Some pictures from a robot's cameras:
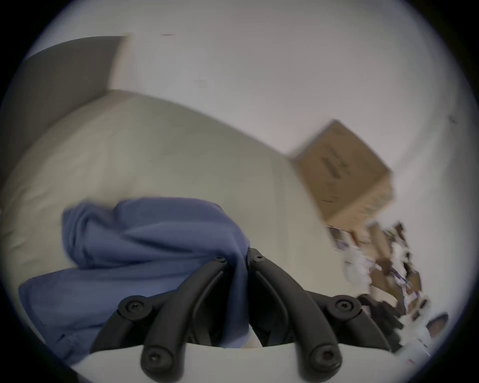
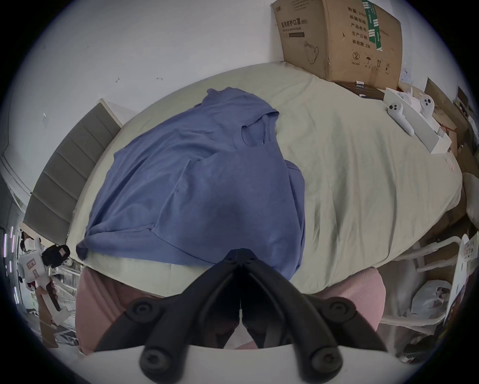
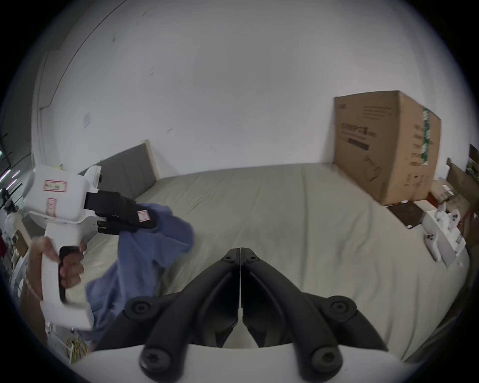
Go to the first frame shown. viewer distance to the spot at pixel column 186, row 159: 46cm
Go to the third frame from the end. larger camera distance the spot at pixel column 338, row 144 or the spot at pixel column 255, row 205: The spot at pixel column 338, row 144
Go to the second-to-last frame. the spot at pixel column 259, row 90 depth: 40cm
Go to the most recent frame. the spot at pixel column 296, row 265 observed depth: 31cm
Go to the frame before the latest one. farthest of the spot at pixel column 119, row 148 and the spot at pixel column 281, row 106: The spot at pixel column 119, row 148
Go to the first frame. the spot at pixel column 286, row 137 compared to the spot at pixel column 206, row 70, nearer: The spot at pixel column 206, row 70
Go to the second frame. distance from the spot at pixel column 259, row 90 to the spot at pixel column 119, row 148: 70cm
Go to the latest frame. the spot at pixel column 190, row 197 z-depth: 72cm
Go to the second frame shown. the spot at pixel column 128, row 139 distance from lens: 54cm
